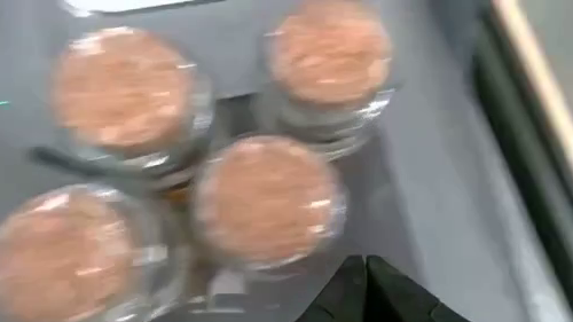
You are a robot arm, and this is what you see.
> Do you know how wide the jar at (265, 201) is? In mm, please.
My estimate is 36mm.
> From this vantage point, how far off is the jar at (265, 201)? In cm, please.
Roughly 8.8cm.
